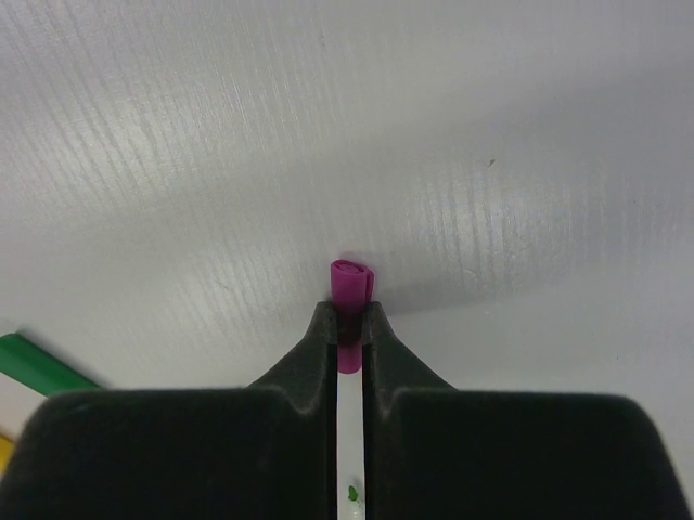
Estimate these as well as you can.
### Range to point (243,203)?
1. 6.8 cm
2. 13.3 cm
2

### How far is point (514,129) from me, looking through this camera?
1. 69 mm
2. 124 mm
2

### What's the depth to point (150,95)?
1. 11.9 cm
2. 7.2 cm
1

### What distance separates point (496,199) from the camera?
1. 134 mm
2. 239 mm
1

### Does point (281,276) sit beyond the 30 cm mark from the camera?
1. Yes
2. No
2

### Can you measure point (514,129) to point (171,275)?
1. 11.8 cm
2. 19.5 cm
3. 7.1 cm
1

